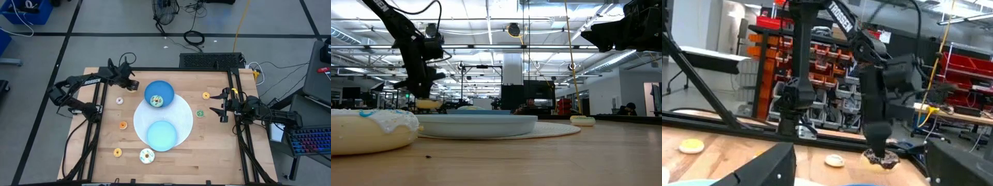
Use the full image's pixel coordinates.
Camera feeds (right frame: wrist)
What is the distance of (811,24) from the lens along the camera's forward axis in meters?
0.744

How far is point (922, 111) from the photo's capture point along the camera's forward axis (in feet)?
7.650

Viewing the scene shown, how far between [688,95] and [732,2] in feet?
6.752

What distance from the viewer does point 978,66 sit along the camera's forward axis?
3.555 meters

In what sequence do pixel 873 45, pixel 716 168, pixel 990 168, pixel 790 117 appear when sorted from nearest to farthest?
pixel 990 168
pixel 716 168
pixel 873 45
pixel 790 117

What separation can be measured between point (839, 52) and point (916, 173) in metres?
1.808

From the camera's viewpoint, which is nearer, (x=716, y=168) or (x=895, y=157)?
(x=716, y=168)

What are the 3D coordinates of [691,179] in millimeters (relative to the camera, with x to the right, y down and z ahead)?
(-244, 154, 490)

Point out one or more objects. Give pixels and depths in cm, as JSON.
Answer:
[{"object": "chocolate-sprinkled donut", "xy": [883, 161], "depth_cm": 63.2}]

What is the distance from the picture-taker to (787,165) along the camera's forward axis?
3.43 inches

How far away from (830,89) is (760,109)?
72.1 cm

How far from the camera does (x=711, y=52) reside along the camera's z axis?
189.23 inches

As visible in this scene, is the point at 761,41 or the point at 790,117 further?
the point at 761,41

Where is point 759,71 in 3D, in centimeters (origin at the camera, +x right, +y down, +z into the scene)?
(-63.9, -19.9, 262.5)

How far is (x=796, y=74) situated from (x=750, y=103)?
2.190 meters

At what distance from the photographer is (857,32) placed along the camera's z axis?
608 millimetres

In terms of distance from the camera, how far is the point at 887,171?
66.8 cm

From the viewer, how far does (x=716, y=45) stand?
497.0 cm
